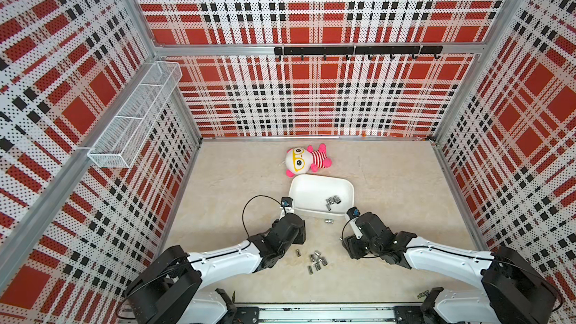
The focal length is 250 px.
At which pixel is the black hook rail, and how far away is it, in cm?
(301, 51), 89.8 cm
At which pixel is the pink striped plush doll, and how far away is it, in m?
(299, 160), 1.053 m
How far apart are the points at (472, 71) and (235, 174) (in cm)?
103.7
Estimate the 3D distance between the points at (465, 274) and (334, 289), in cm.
43.7
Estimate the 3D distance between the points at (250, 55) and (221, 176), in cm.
50.7
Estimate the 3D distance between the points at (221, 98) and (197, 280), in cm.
84.5
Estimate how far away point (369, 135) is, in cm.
127.3
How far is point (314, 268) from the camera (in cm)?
84.8
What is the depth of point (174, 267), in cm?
48.3
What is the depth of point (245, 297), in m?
0.800
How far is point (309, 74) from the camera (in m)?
1.022
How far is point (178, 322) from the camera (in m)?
0.457
